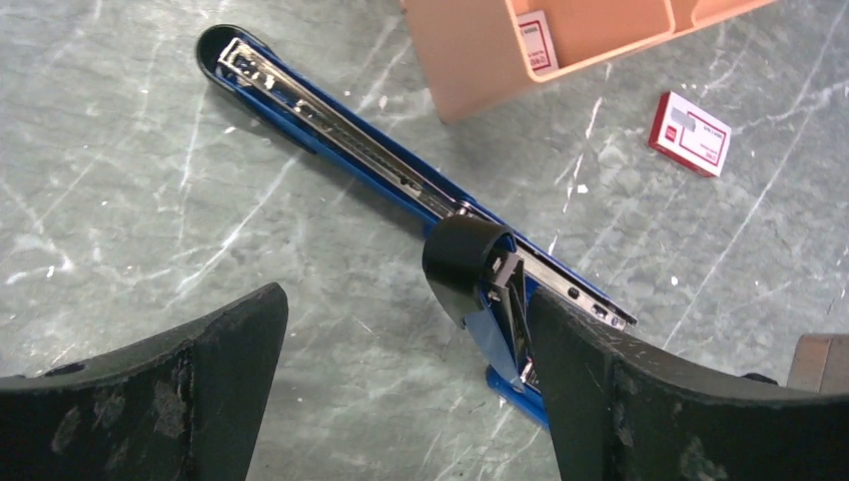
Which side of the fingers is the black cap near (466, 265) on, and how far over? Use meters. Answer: 0.022 meters to the right.
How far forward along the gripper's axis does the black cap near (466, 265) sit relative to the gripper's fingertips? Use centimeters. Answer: 1.6 centimeters.
